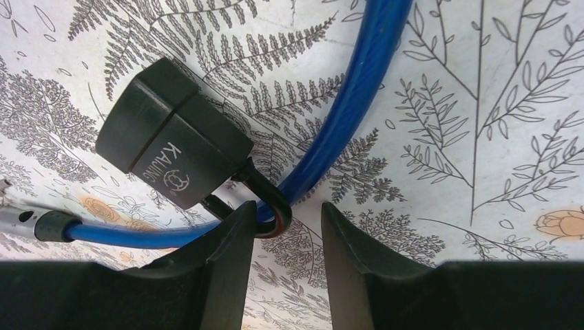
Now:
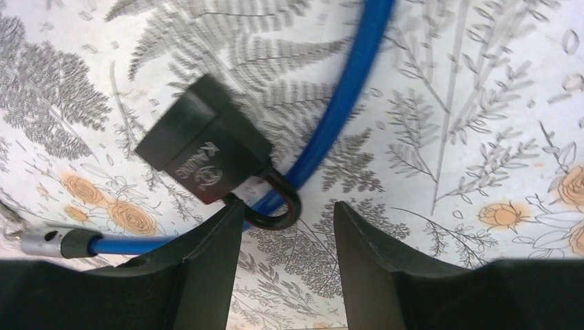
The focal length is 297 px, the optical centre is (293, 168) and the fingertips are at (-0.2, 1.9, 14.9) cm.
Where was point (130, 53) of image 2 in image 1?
[102, 72]
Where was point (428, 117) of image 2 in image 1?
[451, 108]
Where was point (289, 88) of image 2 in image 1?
[272, 90]
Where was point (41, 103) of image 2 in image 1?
[41, 131]
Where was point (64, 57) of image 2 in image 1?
[44, 84]
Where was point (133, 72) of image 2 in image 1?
[110, 91]
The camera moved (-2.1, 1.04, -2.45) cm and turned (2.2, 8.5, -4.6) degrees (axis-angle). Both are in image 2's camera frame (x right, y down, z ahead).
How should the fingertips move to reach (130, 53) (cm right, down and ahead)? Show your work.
Same point in image 1: (102, 72)
Lens distortion: small
Without the rotation = (102, 72) rotated by (-2.2, -8.5, 4.6) degrees = (45, 56)
Shift in x = 45 − 130 = -85 px
Pixels from centre = 45 − 293 = -248 px
Depth = (focal length × move right − pixels from centre × move ahead) / shift = (297 × (-2.1) − (-248) × (-2.45)) / (-85) = (-623.7 − 607.6) / (-85) = -1231.3 / (-85) = 14.5 cm
Right of the camera = (x − centre x) × depth / focal length = (130 − 293) × 14.5 / 297 = -8.0 cm
Down from the camera = (y − centre y) × depth / focal length = (53 − 168) × 14.5 / 297 = -5.6 cm
Offset = (right, down, depth) − fingertips = (-8.0, -5.6, 14.5) − (-0.2, 1.9, 14.9) = (-7.8, -7.5, -0.4) cm
If I closed now, would that point be between the fingertips? no
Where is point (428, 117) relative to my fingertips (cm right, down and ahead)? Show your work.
Same point in image 1: (451, 108)
Lens distortion: small
Without the rotation = (451, 108) rotated by (-2.2, -8.5, 4.6) degrees = (401, 133)
Shift in x = 401 − 428 = -27 px
Pixels from centre = 401 − 293 = 108 px
Depth = (focal length × move right − pixels from centre × move ahead) / shift = (297 × (-2.1) − 108 × (-2.45)) / (-27) = (-623.7 − (-264.6)) / (-27) = -359.1 / (-27) = 13.3 cm
Right of the camera = (x − centre x) × depth / focal length = (428 − 293) × 13.3 / 297 = 6.0 cm
Down from the camera = (y − centre y) × depth / focal length = (117 − 168) × 13.3 / 297 = -2.3 cm
Offset = (right, down, depth) − fingertips = (6.0, -2.3, 13.3) − (-0.2, 1.9, 14.9) = (6.2, -4.2, -1.6) cm
If I closed now, would that point be between the fingertips? no
